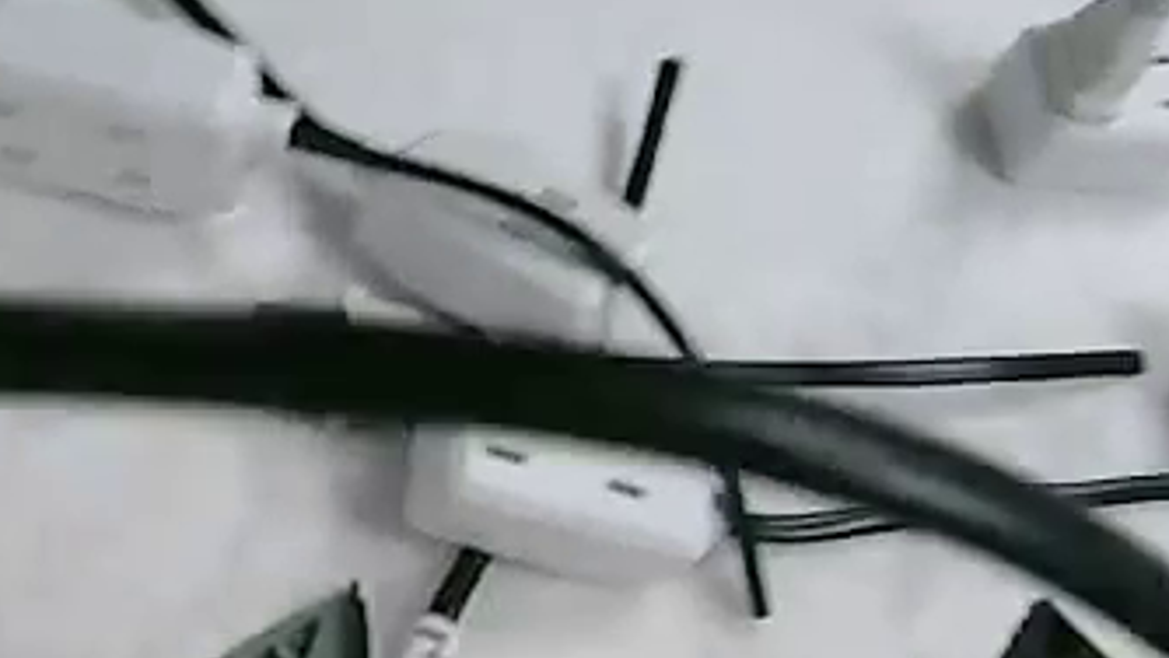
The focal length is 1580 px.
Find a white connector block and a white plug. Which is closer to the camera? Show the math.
White connector block: at (103, 106), depth: about 28.0 cm
White plug: at (1062, 110), depth: about 33.1 cm
Depths: 28.0 < 33.1
Closer: white connector block
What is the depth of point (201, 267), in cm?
29.5
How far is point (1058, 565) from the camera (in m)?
0.087
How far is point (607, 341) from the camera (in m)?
0.289
